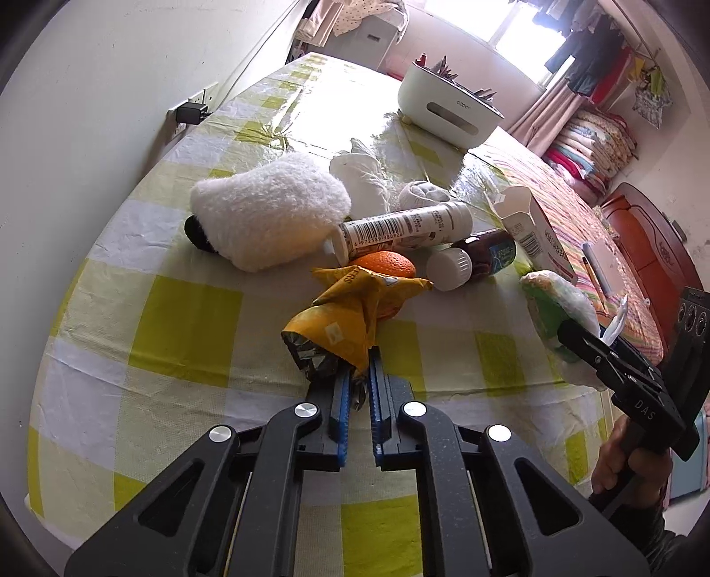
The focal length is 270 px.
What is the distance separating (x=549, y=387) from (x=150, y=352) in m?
0.317

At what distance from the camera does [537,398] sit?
0.633ft

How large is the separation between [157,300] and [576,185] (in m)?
2.928

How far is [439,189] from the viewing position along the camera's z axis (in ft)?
0.718

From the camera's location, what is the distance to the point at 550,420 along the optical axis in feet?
0.608

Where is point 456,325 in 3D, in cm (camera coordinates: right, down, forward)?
(7.7, 2.6, 20.0)

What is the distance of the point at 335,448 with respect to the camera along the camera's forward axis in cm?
6.9

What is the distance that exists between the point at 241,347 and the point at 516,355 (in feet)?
0.722

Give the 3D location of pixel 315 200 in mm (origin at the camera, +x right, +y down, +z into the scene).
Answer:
(-23, -51, 146)

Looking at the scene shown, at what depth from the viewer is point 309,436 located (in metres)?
0.072

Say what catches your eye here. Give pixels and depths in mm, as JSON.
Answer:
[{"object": "crumpled yellow foil wrapper", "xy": [351, 306], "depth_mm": 111}]

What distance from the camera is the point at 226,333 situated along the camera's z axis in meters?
0.131

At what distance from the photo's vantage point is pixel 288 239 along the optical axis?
140mm

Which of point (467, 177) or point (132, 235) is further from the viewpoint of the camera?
point (467, 177)

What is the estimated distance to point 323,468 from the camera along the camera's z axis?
0.220 feet

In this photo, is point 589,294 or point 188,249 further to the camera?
point 589,294

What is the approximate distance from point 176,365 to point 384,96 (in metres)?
0.671

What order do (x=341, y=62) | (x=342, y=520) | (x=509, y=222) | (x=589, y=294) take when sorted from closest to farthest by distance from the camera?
(x=342, y=520)
(x=509, y=222)
(x=589, y=294)
(x=341, y=62)
